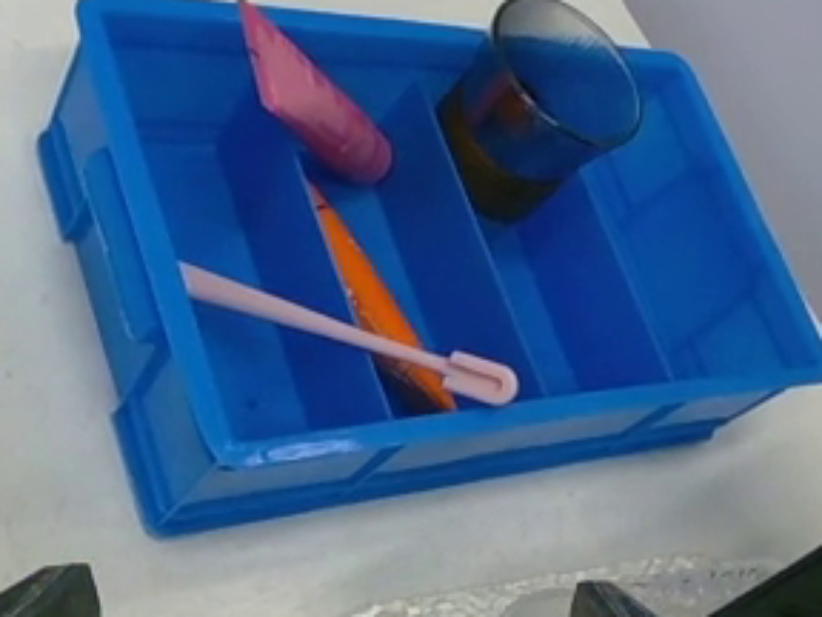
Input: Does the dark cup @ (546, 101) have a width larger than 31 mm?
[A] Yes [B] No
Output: A
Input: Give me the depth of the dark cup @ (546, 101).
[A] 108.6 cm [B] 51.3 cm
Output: B
